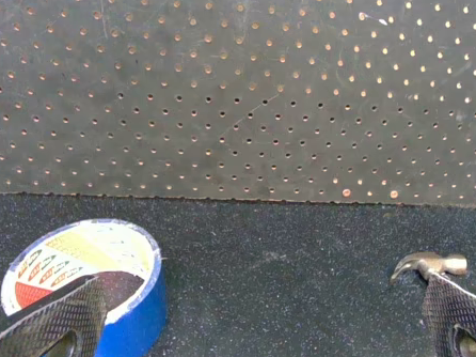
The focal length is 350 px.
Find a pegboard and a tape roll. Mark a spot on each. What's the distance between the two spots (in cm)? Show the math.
Pegboard: pixel (304, 89), depth ≈ 30.7 cm
Tape roll: pixel (105, 248), depth ≈ 25.0 cm
Offset across the image ≈ 19.7 cm
Depth offset = 30.7 - 25.0 = 5.7 cm
Total distance = sqrt(offset across the image^2 + depth offset^2) = sqrt(19.7^2 + 5.7^2) = 20.5 cm
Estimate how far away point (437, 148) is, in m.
0.337
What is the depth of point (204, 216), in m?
0.324
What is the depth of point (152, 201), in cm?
33.6
